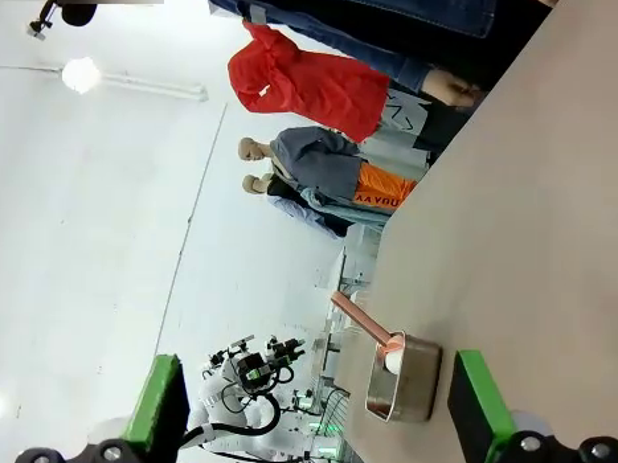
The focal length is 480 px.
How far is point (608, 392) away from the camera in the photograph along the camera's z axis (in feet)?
0.852

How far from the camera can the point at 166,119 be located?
5024 millimetres

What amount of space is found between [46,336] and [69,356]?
11.88 inches

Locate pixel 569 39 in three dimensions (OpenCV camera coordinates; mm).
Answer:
(267, -200, 416)

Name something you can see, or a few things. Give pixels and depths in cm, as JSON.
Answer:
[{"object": "pan", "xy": [405, 377], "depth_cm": 58.2}]

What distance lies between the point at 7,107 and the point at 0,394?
9.610 ft

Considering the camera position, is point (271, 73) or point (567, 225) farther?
point (271, 73)

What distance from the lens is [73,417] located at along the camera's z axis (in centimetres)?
415.7

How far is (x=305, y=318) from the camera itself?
5246mm

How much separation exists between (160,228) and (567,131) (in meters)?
4.859

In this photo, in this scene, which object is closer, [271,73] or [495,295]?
[495,295]

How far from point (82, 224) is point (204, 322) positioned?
166.3 centimetres

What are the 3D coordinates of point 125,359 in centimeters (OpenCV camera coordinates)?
(-189.5, 130.0, 455.8)

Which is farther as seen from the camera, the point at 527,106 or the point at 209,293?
the point at 209,293

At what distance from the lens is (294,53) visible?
7.366 ft

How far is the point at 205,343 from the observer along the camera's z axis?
5.016 metres

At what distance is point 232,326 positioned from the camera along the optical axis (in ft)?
16.701

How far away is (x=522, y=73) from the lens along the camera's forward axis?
538mm
